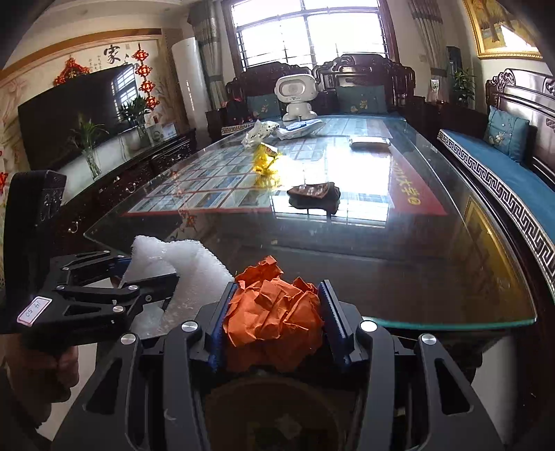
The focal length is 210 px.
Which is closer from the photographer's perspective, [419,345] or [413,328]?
[419,345]

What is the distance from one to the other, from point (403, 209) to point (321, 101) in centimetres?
191.2

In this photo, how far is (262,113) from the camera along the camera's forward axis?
212.0 cm

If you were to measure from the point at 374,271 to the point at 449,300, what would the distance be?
0.095m

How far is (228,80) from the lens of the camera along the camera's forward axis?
7.251ft

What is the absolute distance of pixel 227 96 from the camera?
2262 millimetres

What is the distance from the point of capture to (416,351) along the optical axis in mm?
59

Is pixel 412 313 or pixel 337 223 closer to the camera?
pixel 412 313

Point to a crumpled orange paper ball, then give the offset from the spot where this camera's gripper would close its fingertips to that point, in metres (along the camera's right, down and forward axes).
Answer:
[274,312], offset (-0.002, 0.001, -0.033)

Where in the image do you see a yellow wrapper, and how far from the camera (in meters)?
(265,160), 0.456 meters

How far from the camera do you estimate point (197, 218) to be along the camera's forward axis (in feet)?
1.217

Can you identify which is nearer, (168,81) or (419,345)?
(419,345)

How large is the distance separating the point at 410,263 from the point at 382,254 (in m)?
0.037

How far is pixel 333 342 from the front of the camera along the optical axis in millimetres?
78

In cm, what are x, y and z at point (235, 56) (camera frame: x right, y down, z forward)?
(-52.2, -225.1, 198.5)

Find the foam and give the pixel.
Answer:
[180, 267]

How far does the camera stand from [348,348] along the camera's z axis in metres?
0.068

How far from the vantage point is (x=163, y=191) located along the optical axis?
21.04 inches

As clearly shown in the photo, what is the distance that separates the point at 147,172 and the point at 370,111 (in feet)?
6.929

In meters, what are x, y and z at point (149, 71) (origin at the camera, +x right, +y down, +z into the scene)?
(-1.569, -1.993, 1.699)

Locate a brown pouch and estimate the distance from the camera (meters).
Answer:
(312, 193), 0.352 meters
